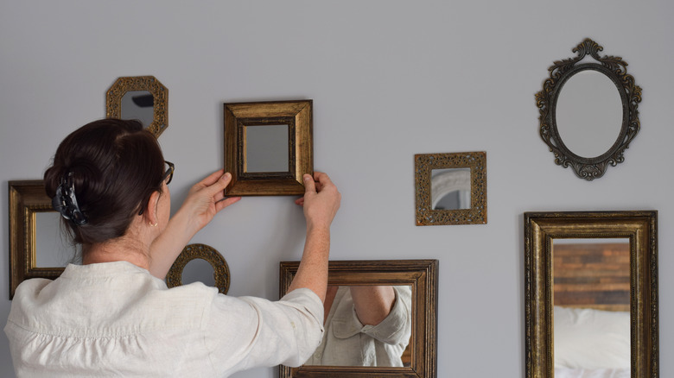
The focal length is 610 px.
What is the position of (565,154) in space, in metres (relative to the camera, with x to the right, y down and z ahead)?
(0.62, -0.10, 1.67)

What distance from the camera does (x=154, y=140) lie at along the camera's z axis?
136 centimetres

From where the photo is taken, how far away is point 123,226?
4.19 ft

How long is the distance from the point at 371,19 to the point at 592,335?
1.06 metres

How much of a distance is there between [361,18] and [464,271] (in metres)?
0.79

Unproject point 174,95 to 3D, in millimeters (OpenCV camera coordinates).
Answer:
(-503, -290, 1896)

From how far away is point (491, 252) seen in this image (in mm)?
1718

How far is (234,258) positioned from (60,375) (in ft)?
2.32

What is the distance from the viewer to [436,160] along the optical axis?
68.2 inches

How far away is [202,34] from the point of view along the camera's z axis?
1.88 metres

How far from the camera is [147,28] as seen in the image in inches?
75.5

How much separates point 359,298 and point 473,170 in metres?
0.48

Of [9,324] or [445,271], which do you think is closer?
[9,324]

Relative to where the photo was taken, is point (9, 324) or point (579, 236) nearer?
point (9, 324)

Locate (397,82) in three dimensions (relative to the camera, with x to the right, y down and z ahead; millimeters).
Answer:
(173, -307, 1763)

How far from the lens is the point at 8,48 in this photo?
202 cm

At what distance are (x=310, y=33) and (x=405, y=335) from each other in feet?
3.02

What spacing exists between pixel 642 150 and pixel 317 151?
2.92 feet

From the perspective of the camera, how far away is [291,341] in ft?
4.40

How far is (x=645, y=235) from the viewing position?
1.61 m

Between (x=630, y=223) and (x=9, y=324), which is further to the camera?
(x=630, y=223)
